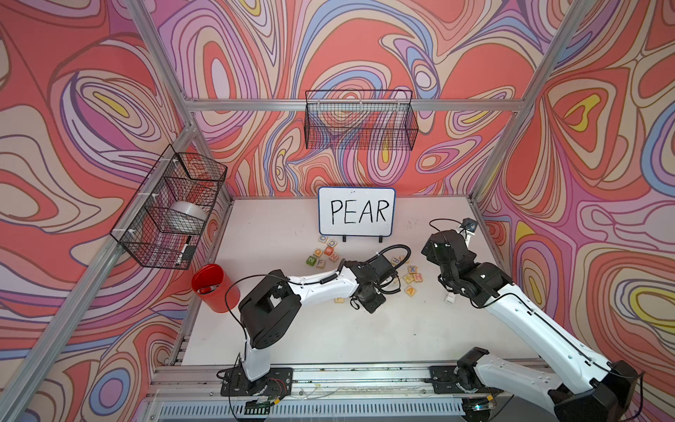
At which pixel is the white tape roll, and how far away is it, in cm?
(183, 216), 71.2 cm
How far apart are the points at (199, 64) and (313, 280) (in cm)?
78.9
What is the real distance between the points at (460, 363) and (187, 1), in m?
1.23
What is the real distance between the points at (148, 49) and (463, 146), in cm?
113.5
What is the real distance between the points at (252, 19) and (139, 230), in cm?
67.0
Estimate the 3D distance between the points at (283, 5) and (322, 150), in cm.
48.2
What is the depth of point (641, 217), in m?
0.57
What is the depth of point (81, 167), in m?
0.56
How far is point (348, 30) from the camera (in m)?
0.77
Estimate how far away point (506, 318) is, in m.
0.48
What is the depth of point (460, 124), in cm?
99.7
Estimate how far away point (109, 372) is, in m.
0.61
